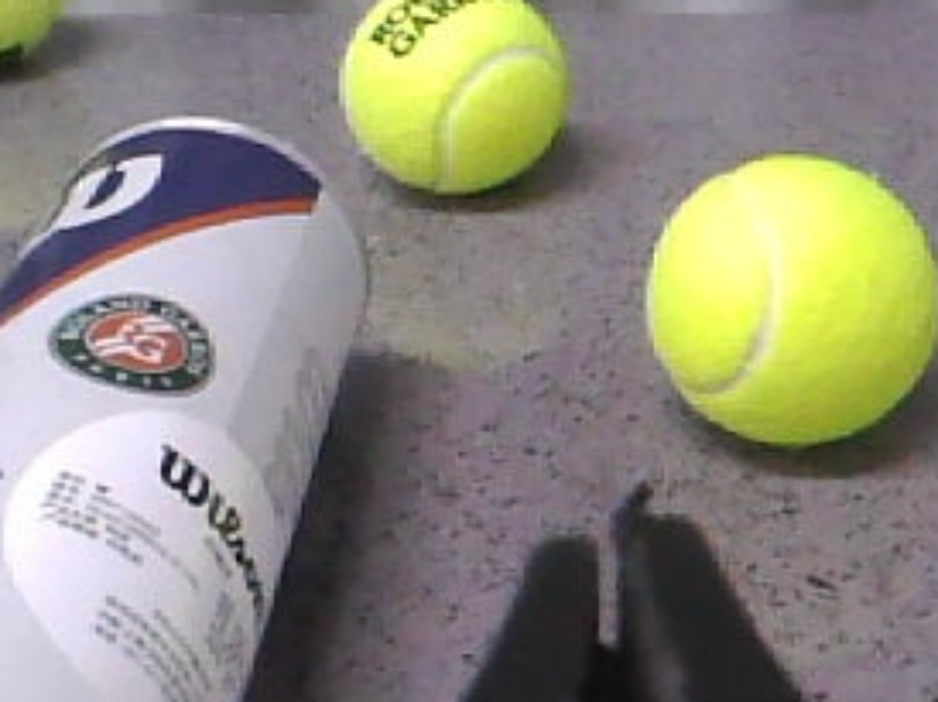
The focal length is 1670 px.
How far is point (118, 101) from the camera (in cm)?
58.0
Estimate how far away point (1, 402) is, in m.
0.27
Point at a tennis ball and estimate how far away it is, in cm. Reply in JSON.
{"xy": [792, 292], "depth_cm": 34.6}
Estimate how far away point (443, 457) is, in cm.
37.5
